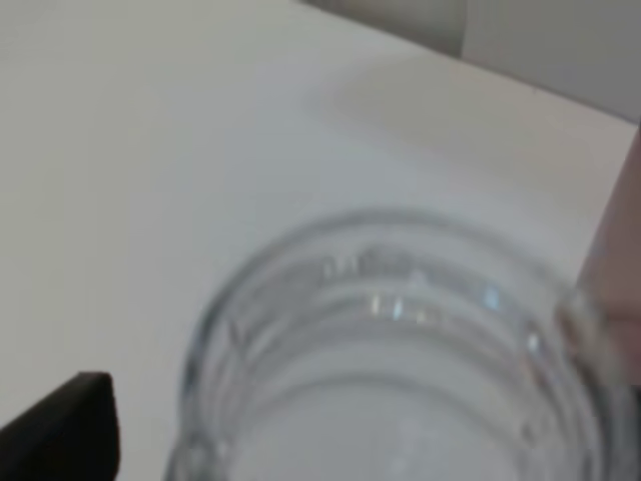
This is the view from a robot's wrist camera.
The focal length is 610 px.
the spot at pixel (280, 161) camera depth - 35 cm
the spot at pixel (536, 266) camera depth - 30 cm
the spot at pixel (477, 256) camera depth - 31 cm
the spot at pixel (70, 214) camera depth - 31 cm
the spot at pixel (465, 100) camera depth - 41 cm
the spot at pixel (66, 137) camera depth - 36 cm
